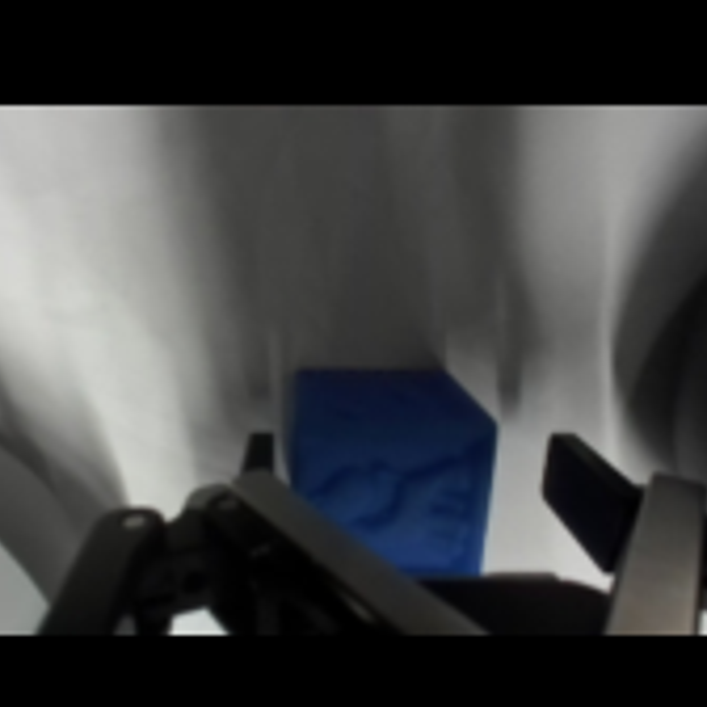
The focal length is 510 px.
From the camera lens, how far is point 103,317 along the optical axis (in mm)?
169

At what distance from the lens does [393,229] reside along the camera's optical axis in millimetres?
172

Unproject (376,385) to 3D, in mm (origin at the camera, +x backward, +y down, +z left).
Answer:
(-168, 10, -7)

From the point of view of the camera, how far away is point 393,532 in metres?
0.14

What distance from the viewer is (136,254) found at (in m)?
0.17

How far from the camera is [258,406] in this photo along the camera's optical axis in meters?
0.18

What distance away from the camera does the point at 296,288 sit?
0.17 metres

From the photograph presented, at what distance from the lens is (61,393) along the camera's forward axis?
0.567ft

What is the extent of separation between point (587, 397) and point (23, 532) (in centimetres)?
18.8

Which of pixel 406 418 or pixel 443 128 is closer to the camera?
pixel 406 418

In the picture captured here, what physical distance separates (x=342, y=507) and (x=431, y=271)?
84 mm

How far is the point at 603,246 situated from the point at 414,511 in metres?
0.11

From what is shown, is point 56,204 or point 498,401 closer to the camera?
point 56,204

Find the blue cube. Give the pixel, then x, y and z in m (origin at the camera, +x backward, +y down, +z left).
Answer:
[393,465], at (-0.142, 0.031, -0.011)

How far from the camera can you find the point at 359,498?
0.14 meters

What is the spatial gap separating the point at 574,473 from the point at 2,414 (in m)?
0.19

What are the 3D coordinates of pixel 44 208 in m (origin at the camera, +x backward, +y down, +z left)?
(-0.160, -0.047, 0.101)

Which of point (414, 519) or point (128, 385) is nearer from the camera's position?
point (414, 519)
